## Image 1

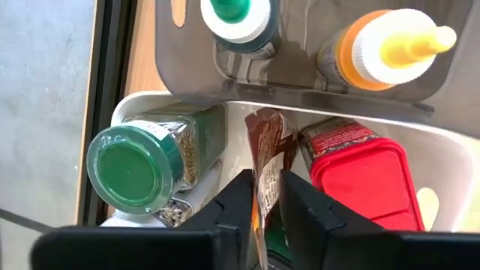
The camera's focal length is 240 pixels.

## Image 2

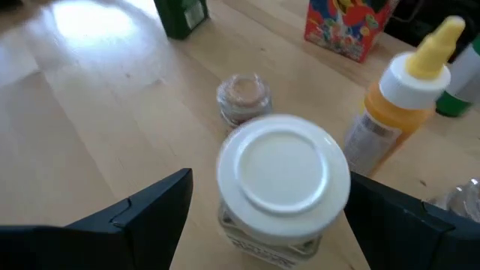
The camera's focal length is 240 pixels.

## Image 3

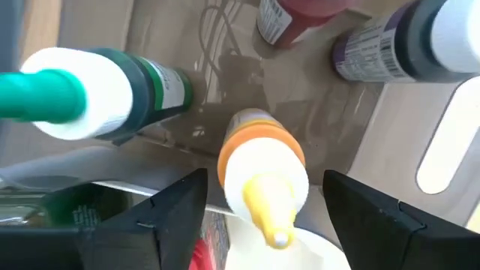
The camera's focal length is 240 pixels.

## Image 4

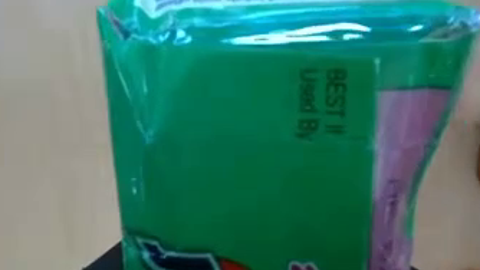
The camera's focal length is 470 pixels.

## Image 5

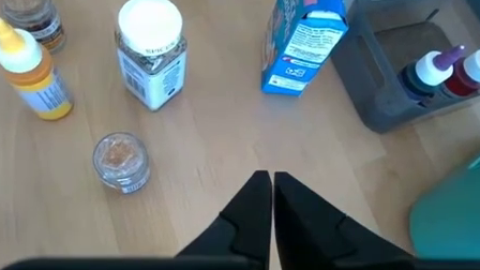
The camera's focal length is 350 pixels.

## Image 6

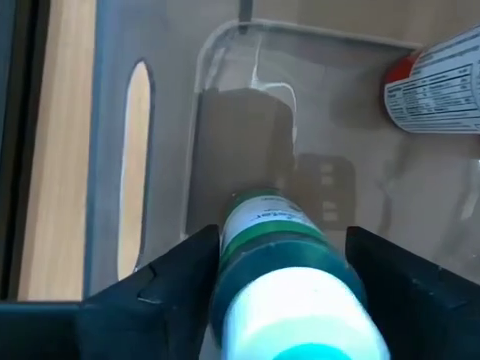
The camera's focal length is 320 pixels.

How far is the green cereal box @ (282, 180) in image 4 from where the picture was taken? 50 millimetres
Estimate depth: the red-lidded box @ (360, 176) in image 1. 120 millimetres
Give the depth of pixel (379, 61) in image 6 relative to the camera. 138 millimetres
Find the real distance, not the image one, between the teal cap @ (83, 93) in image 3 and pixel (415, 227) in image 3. 93 millimetres
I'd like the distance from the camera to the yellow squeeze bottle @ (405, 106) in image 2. 121 millimetres
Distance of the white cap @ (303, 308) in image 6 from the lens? 50 millimetres
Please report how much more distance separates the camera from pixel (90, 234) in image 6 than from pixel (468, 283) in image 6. 80 millimetres
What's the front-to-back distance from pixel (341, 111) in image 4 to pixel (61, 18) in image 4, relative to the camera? 179 millimetres
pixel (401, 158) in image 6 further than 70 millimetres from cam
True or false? true
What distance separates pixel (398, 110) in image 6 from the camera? 130 millimetres
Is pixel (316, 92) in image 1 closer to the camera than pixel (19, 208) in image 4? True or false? true
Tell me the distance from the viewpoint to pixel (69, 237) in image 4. 247 millimetres
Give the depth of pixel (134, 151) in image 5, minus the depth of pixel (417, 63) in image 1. 174 millimetres
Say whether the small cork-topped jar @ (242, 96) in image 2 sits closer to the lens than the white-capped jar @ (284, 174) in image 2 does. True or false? false
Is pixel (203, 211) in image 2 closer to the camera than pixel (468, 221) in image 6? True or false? false
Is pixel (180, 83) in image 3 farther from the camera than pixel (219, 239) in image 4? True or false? true
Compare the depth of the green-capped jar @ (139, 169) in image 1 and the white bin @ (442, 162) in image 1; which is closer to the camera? the green-capped jar
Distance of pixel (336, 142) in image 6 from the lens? 142 millimetres
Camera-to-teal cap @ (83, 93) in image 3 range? 67 millimetres
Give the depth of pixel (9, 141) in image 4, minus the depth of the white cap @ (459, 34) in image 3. 163 millimetres
